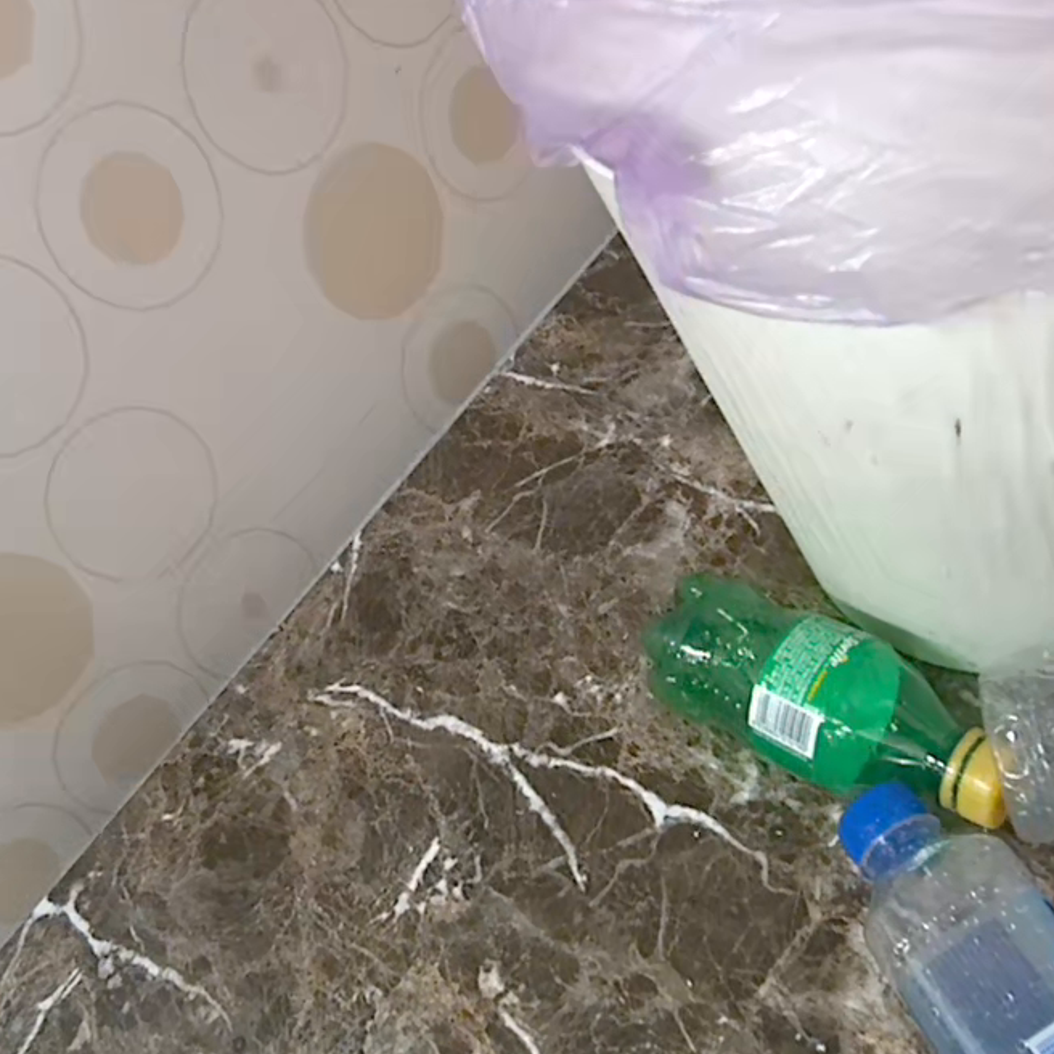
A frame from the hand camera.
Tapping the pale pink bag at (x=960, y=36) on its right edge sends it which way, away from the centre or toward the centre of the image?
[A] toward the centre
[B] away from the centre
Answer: [A]
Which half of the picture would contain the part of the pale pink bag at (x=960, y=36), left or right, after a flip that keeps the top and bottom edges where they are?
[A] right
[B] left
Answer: [B]
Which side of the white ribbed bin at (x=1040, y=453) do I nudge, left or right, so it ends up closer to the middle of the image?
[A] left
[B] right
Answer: [B]
